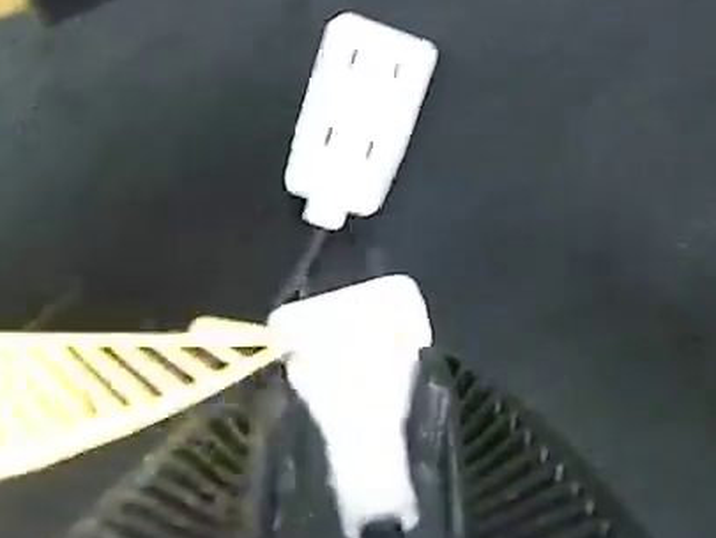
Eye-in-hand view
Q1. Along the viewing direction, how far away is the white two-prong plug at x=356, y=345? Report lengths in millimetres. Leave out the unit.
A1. 127

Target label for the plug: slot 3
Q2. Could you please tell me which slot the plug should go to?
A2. The plug should go to slot 3.

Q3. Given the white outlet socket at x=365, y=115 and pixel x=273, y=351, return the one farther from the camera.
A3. white outlet socket at x=365, y=115

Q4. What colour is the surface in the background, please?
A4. Dark grey, almost black.

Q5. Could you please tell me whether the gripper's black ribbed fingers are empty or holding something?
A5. They are holding a white object between them.

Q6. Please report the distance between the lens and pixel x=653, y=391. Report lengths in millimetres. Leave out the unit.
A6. 265

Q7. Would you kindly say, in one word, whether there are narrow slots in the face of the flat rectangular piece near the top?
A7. Yes

